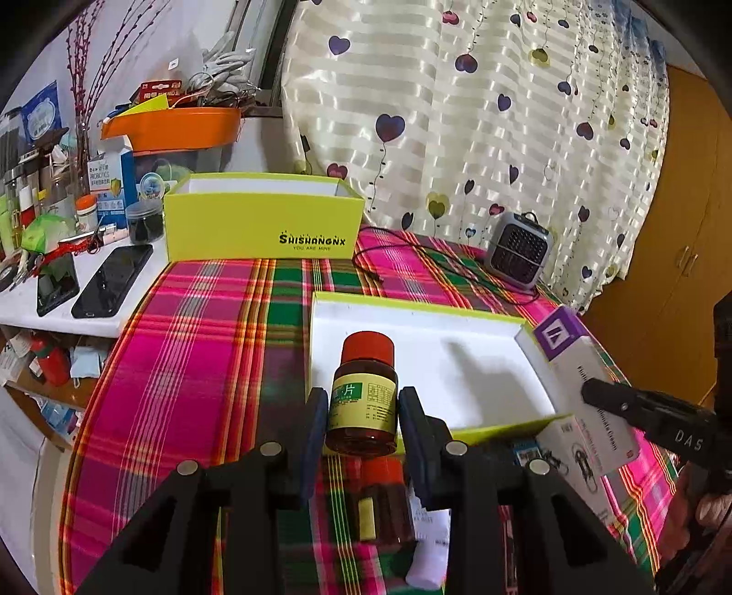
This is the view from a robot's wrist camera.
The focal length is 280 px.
Q1. I'd like the distance from the camera to pixel (488, 532). No need to be exact. Don't use digits.
A1. four centimetres

Q2. At what distance from the camera does pixel (442, 163) appear? No need to be exact. Don't use digits.
A2. sixty-two centimetres

Q3. What's the z-distance of pixel (167, 234) from the camera? No need to be exact. Don't use digits.
A3. twenty-nine centimetres

Q4. From the camera, how far is pixel (216, 337)? No need to be exact. Don't use digits.
A4. twenty-four centimetres

